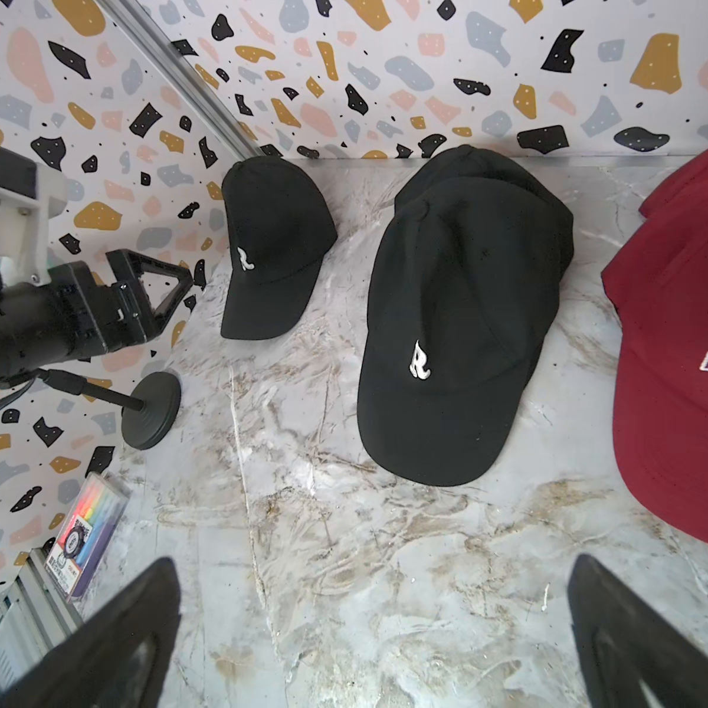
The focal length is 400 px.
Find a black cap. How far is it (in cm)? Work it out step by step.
Position in the image: (279, 219)
Endpoints: (230, 247), (328, 249)
Span in pixels = √((328 - 230)² + (249 - 247)²) = 98 px
Actual span ≈ 13.7 cm
Distance from the camera = focal length · actual span / span in pixels = 400 · 13.7 / 98 = 55.9 cm
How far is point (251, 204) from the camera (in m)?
0.531
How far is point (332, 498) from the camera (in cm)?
42.9
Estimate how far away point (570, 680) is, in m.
0.285
